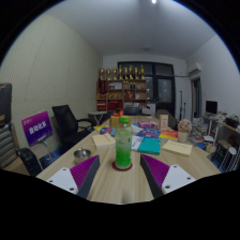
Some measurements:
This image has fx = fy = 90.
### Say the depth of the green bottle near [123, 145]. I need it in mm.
Somewhere near 308 mm.

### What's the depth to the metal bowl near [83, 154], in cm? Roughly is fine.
Approximately 35 cm.

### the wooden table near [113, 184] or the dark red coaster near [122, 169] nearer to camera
Going with the wooden table.

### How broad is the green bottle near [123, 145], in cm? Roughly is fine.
Probably around 5 cm.

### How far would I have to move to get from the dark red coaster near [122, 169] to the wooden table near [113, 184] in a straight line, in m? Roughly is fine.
They're about 0.09 m apart.

